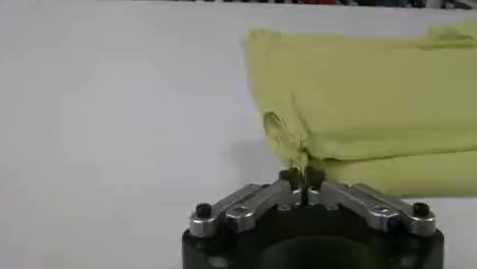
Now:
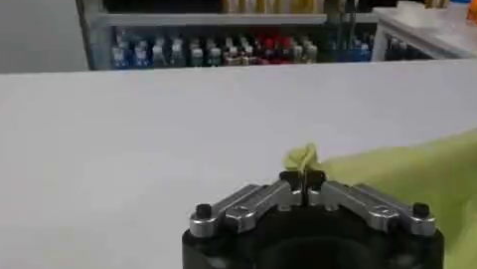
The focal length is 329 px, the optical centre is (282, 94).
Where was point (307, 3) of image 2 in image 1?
out of view
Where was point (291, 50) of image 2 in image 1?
hidden
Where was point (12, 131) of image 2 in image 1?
[48, 40]
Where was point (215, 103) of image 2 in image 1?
[243, 31]
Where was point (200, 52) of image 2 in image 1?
hidden
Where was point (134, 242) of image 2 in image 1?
[142, 134]
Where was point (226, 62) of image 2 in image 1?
hidden
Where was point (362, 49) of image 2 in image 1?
hidden
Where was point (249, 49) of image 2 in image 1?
hidden
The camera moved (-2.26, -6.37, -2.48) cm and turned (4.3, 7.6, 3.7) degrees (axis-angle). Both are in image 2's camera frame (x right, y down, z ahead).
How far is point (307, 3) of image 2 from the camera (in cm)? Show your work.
In image 1: out of view, so can't triangulate
Depth: about 139.1 cm
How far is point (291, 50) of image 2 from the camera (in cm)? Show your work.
In image 1: hidden, so can't triangulate
Depth: about 143.7 cm
